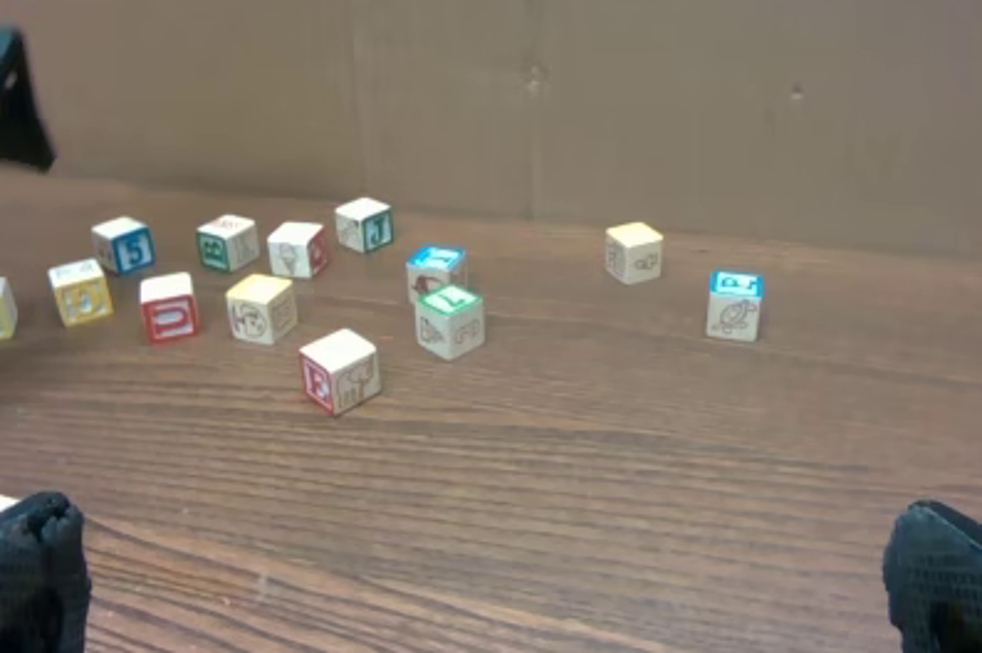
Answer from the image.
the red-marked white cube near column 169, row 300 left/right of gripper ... Left.
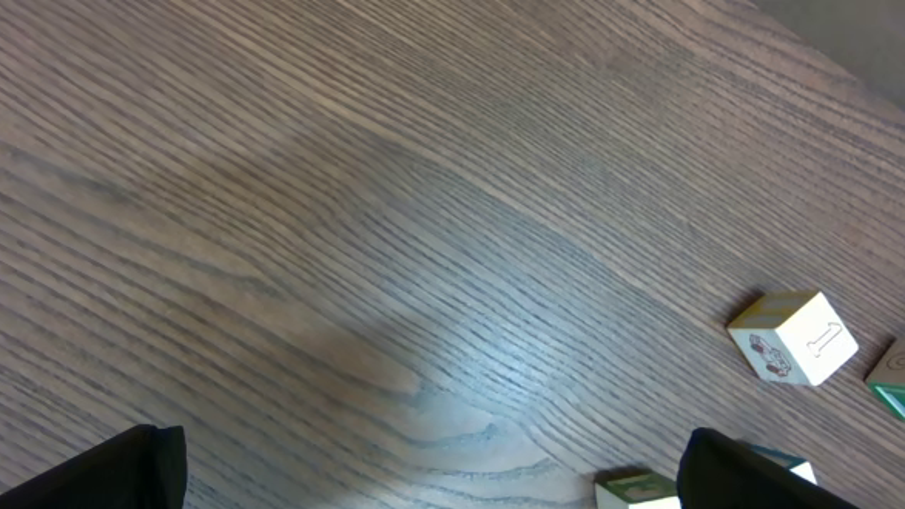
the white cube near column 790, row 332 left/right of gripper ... Right.
